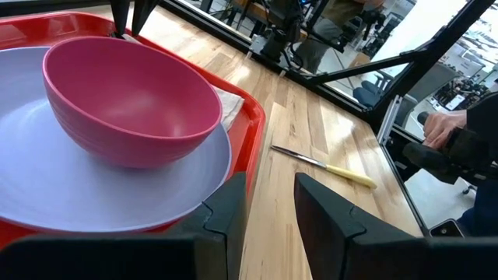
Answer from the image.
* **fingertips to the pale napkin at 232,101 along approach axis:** 13.9 inches.
